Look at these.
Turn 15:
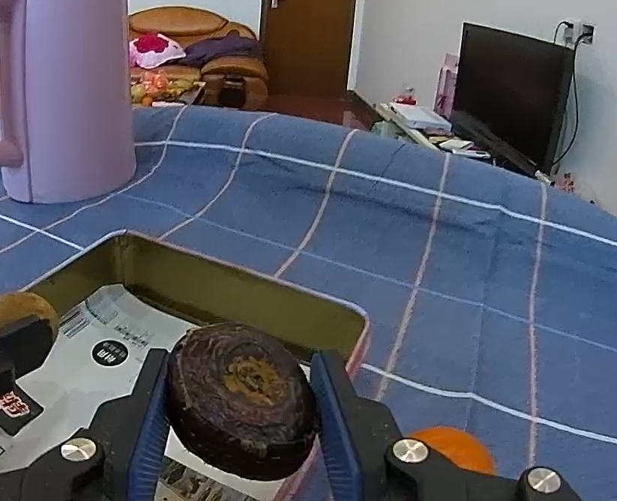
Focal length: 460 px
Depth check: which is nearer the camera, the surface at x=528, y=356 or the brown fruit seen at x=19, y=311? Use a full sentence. When the surface at x=528, y=356 and the brown fruit seen at x=19, y=311 are compared by distance to the camera, the closer is the brown fruit seen at x=19, y=311.
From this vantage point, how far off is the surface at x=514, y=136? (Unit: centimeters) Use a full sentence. The depth of the surface at x=514, y=136 is 157.4 cm.
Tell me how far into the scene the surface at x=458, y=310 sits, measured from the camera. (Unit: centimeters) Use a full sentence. The distance from the camera to the surface at x=458, y=310 is 29.4 cm.
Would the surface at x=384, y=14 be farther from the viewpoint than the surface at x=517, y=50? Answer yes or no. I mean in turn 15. Yes
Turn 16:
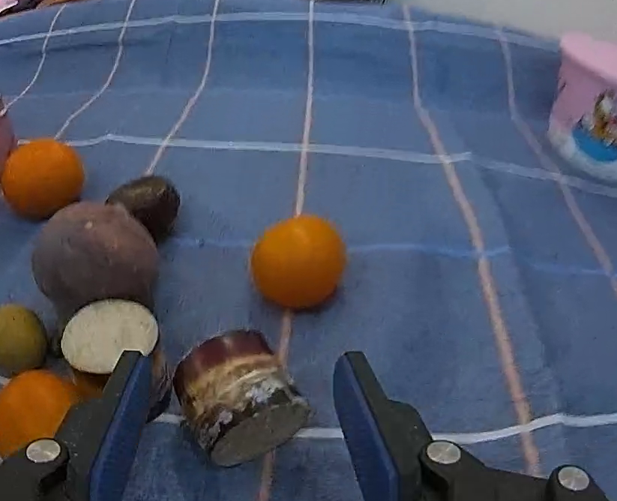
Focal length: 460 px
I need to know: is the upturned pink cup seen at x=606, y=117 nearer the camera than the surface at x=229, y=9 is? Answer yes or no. Yes
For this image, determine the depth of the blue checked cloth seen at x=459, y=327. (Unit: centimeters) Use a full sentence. From the lens, the blue checked cloth seen at x=459, y=327 is about 17.7 cm away.
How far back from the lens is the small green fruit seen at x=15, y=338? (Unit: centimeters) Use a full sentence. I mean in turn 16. The small green fruit seen at x=15, y=338 sits 13.7 cm from the camera.
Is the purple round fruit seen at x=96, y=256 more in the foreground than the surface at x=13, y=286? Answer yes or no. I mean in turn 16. Yes
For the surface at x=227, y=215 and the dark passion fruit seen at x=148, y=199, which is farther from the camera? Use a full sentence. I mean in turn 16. Between the surface at x=227, y=215 and the dark passion fruit seen at x=148, y=199, the object deeper in the scene is the surface at x=227, y=215.
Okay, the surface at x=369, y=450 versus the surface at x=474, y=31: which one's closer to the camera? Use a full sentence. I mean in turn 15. Of the two, the surface at x=369, y=450 and the surface at x=474, y=31, the one nearest the camera is the surface at x=369, y=450.
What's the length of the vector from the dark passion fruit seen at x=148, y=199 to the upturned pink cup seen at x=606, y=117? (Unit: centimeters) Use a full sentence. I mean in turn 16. Measured point to point, the dark passion fruit seen at x=148, y=199 and the upturned pink cup seen at x=606, y=117 are 30.1 cm apart.
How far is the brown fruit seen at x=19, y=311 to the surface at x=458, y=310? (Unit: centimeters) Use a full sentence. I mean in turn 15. A string stretched from the brown fruit seen at x=19, y=311 to the surface at x=458, y=310 would measure 25.5 cm.
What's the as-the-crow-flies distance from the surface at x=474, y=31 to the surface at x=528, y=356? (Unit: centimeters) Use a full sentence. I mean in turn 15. The vector from the surface at x=474, y=31 to the surface at x=528, y=356 has a length of 189.5 cm.
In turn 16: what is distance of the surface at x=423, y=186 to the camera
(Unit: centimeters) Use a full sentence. The surface at x=423, y=186 sits 25.3 cm from the camera.
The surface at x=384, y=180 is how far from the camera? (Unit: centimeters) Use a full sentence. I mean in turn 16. In camera coordinates, the surface at x=384, y=180 has a depth of 25.8 cm.
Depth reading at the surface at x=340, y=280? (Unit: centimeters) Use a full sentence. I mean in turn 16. From where the picture was taken, the surface at x=340, y=280 is about 19.4 cm away.
